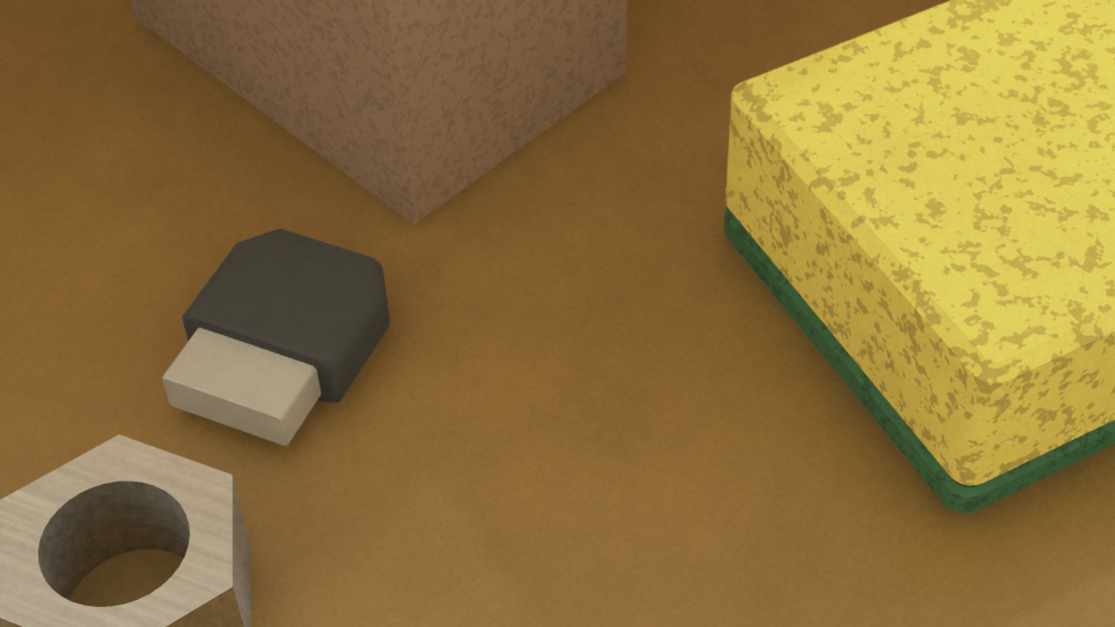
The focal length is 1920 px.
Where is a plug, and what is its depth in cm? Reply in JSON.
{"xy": [278, 333], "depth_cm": 29.1}
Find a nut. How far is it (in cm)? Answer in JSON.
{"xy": [119, 520], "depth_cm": 27.4}
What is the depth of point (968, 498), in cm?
27.6
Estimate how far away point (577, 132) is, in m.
0.334
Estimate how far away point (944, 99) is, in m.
0.289
